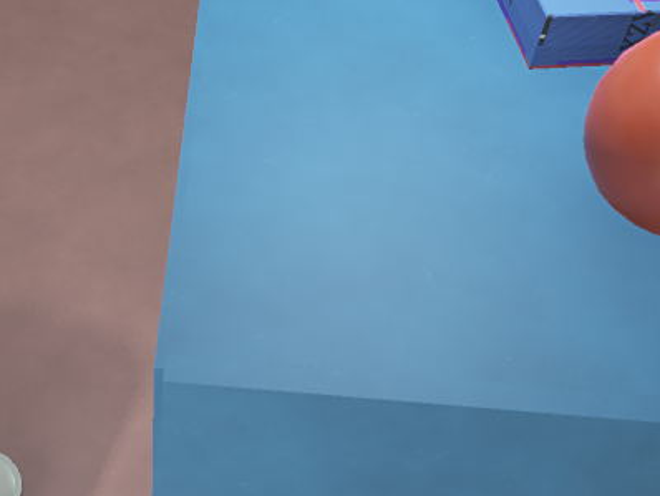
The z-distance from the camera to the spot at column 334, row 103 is four hundred fifty-two millimetres.
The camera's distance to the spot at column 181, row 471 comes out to three hundred ninety-nine millimetres.
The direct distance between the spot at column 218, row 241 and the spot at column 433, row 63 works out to one hundred thirty-seven millimetres.
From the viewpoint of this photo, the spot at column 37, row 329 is one thousand one hundred thirty-nine millimetres away.
